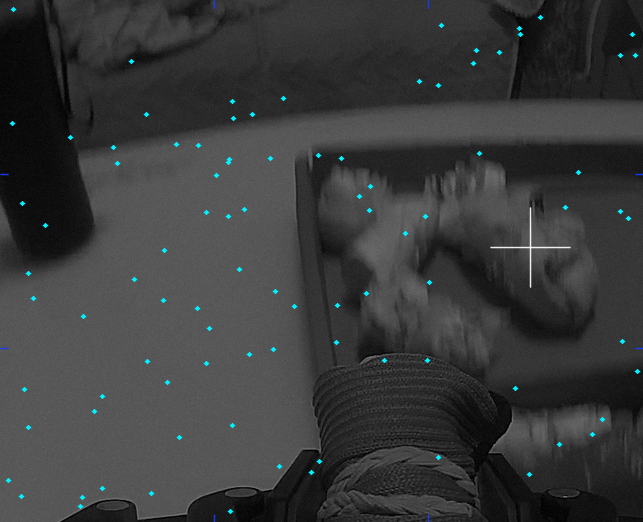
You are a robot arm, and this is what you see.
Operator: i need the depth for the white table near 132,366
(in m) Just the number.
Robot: 0.32
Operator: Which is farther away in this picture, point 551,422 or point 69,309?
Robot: point 69,309
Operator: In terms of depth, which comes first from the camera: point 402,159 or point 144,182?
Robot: point 402,159
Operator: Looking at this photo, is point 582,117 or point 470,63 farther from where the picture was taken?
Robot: point 470,63
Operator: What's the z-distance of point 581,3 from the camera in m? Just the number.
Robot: 1.16
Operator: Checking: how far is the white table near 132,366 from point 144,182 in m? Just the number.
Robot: 0.22
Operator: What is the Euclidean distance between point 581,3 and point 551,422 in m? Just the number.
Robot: 1.24
